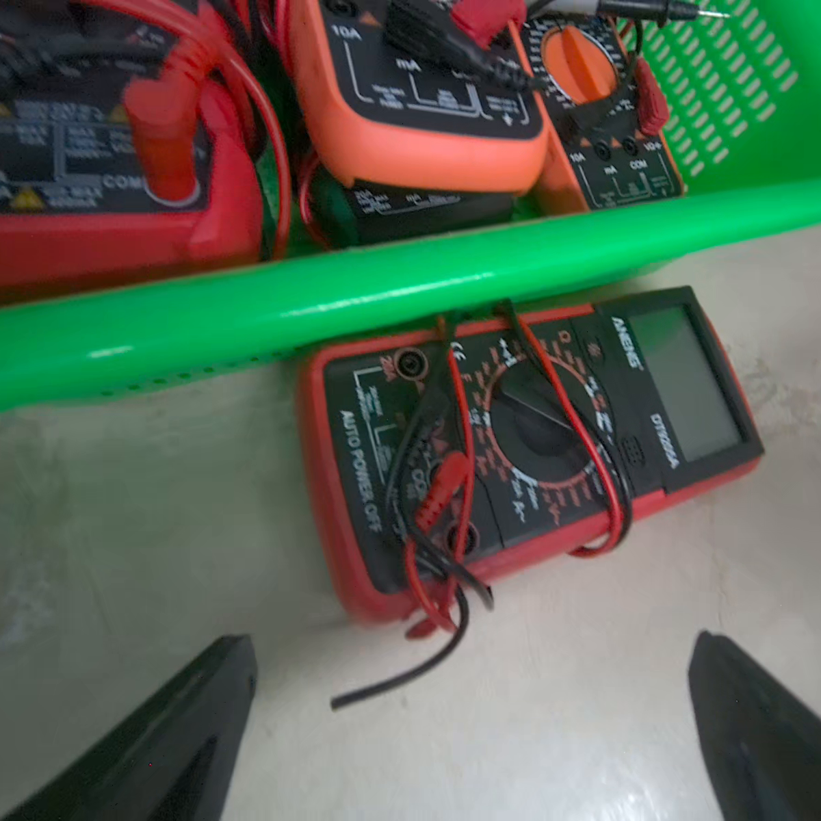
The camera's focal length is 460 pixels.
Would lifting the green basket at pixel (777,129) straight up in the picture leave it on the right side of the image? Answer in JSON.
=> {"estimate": "yes"}
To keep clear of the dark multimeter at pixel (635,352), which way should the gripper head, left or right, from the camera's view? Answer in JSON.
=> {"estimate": "left"}
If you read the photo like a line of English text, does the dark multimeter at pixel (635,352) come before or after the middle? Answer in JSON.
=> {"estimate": "after"}
